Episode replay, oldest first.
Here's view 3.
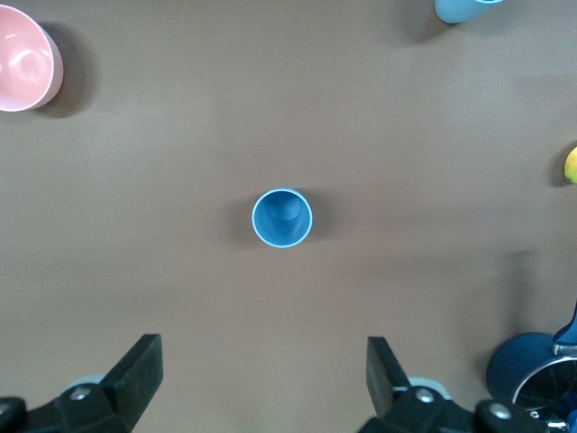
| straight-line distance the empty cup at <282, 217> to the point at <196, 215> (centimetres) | 14 |
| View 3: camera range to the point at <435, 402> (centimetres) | 10 |
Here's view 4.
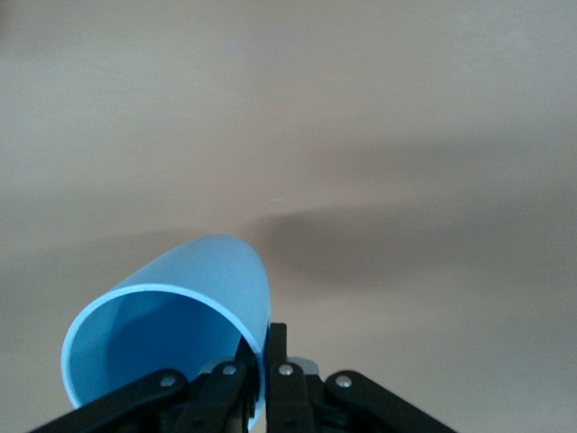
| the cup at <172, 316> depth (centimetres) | 20 |
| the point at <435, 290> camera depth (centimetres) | 32 |
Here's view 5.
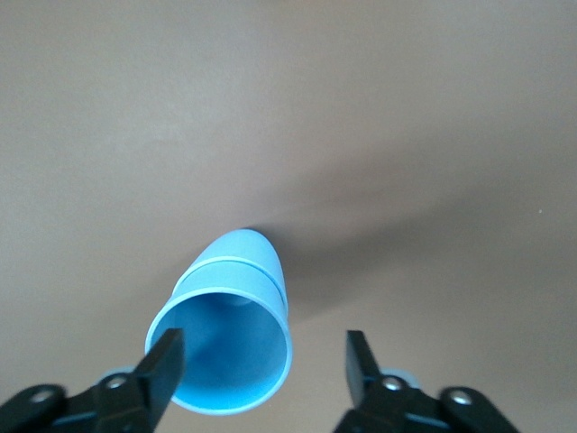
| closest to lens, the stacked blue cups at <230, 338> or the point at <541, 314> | stacked blue cups at <230, 338> |
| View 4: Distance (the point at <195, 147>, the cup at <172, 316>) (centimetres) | 14 |
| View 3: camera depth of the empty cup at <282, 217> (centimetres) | 56 |
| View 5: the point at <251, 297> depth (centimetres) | 17 |
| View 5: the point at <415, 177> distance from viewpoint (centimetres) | 32 |
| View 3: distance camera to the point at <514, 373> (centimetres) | 54 |
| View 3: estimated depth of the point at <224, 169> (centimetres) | 55 |
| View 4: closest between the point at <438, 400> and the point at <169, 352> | point at <169, 352> |
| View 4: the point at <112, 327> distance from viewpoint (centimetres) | 15 |
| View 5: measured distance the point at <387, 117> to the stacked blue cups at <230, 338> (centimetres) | 22 |
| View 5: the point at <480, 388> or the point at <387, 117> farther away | point at <480, 388> |
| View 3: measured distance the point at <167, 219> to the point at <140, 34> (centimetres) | 28 |
